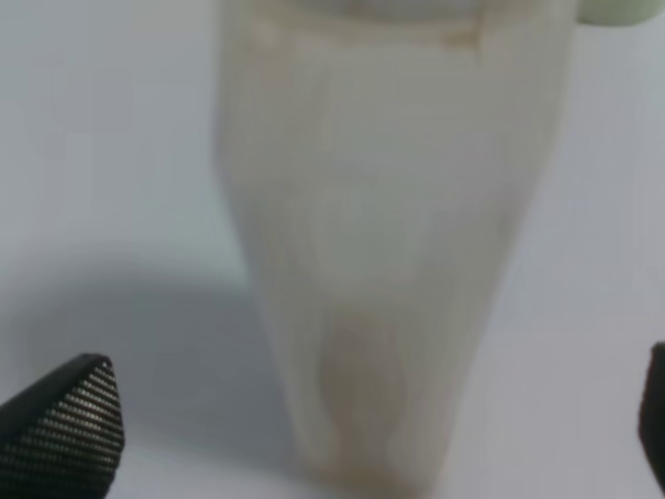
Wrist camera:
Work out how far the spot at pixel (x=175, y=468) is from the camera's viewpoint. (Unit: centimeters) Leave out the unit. 12.0
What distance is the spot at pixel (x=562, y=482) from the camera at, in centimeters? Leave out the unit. 11.7
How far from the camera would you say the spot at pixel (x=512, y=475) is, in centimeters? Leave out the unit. 11.8
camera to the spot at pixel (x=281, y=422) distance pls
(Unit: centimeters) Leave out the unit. 12.8
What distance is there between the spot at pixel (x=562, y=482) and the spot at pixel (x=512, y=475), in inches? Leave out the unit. 0.4
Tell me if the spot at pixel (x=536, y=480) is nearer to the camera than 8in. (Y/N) Y.
